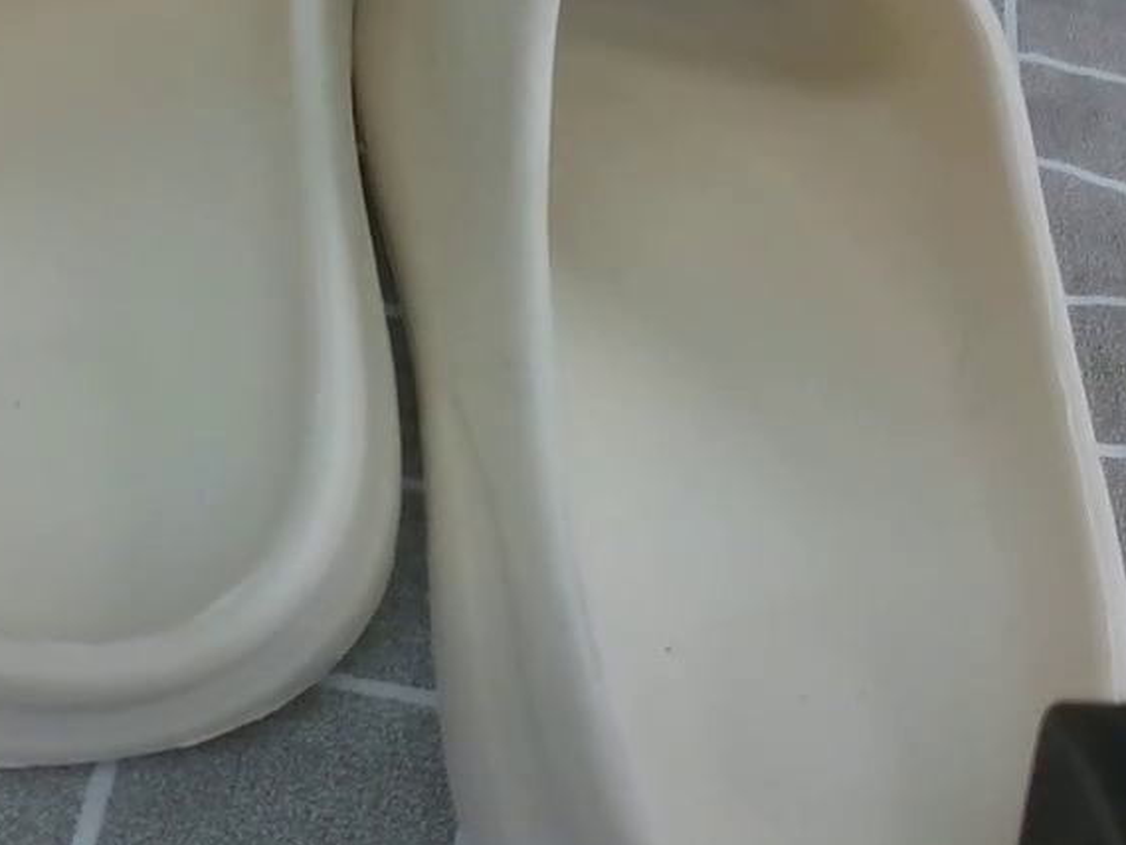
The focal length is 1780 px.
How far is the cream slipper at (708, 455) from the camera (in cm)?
25.4
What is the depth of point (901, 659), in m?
0.244
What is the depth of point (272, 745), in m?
0.239
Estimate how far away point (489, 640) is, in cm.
23.2
